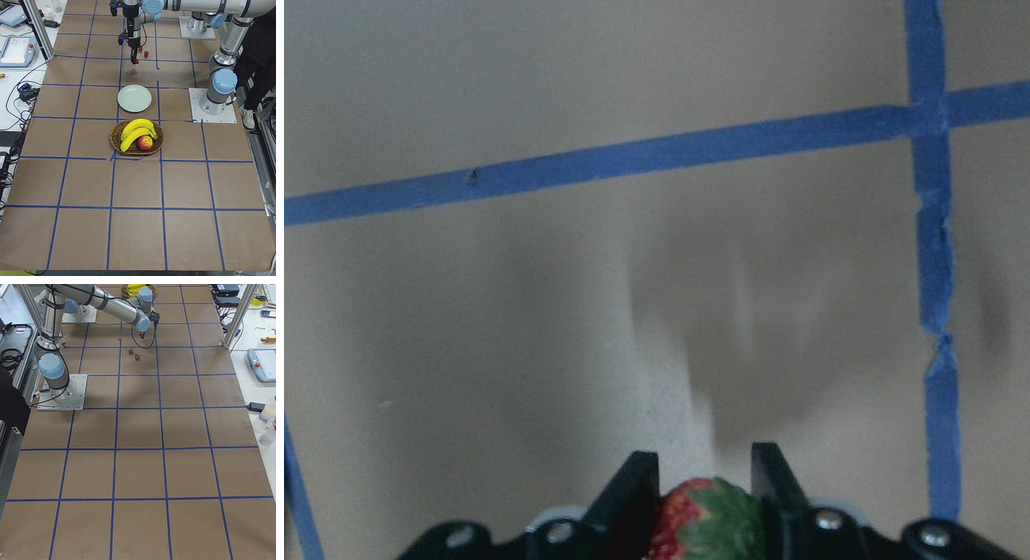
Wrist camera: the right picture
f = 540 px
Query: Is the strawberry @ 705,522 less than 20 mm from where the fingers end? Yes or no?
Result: no
